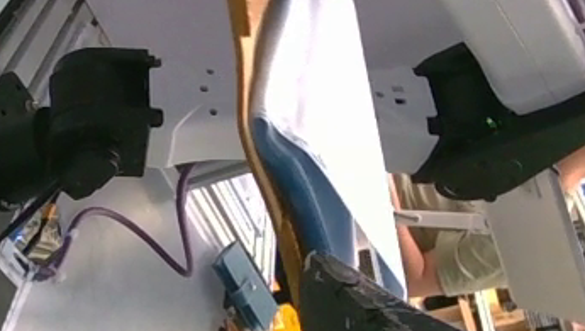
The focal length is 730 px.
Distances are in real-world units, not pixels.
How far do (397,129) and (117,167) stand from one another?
0.630 ft

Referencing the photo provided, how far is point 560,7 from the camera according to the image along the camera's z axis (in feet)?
1.42

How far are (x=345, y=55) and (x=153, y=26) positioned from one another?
63.9cm

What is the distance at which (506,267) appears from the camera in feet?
3.79

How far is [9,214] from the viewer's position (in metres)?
0.53

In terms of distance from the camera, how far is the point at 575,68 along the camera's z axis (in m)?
0.47

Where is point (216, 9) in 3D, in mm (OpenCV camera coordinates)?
(-84, -167, 784)

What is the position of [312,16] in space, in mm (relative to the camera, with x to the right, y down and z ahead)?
(4, -36, 182)

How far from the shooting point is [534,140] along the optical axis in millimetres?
504

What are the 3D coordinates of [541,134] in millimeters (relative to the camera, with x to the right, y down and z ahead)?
(151, -19, 501)

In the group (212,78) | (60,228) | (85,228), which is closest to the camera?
(212,78)

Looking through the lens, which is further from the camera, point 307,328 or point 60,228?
point 60,228

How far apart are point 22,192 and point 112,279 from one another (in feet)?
0.62

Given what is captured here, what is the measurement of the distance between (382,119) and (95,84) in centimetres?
19.7

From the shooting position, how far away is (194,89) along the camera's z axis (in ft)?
1.62

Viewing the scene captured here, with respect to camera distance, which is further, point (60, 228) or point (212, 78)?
point (60, 228)

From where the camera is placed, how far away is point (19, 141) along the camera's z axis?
494 mm

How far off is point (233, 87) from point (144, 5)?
327 mm

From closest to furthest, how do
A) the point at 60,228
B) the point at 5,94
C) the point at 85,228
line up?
the point at 5,94 < the point at 60,228 < the point at 85,228

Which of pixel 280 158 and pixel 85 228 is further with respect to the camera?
pixel 85 228

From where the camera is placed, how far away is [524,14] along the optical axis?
43.0 cm

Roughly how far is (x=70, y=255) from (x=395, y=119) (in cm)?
29.4

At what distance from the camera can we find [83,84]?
474 mm
